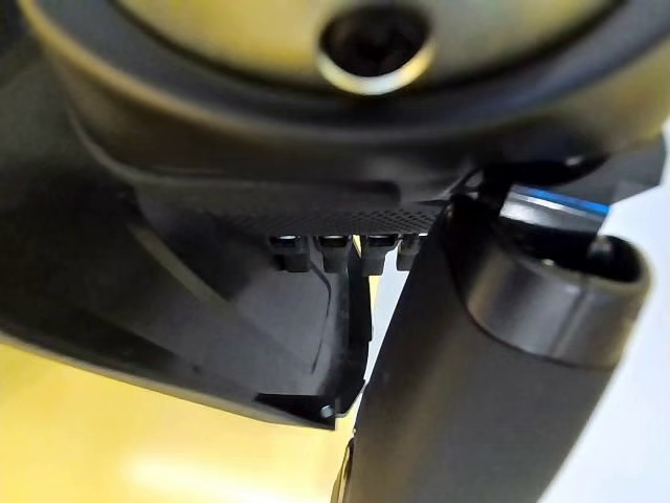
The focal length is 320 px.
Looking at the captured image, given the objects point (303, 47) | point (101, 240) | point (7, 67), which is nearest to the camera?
point (303, 47)

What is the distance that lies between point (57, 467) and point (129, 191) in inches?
4.17

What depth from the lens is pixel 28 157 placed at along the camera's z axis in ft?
0.235

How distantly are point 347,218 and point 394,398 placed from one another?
0.148ft

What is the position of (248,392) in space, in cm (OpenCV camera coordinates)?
(-4.0, 5.1, 12.7)

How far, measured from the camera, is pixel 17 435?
0.335 feet

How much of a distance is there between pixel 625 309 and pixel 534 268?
0.051 feet

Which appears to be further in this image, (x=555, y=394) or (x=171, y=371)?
(x=171, y=371)

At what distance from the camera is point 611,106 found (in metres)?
0.044

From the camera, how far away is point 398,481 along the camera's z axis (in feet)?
0.232

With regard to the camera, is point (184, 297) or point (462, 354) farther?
point (184, 297)

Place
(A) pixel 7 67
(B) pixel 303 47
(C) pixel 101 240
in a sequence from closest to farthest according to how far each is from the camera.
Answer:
(B) pixel 303 47 < (A) pixel 7 67 < (C) pixel 101 240

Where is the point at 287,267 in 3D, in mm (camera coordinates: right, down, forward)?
(-30, 2, 155)

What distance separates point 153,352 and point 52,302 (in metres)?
0.029

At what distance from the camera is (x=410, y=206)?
0.075 metres

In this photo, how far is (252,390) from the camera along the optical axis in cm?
12.9

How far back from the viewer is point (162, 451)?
0.156 m

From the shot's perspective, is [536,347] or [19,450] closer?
[536,347]

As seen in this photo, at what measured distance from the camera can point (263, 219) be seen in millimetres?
90

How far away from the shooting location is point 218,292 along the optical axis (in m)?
0.120

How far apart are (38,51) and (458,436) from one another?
0.114m

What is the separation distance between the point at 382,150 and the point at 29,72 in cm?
7.7

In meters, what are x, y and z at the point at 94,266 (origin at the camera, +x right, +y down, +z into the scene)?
(-0.068, 0.001, 0.086)
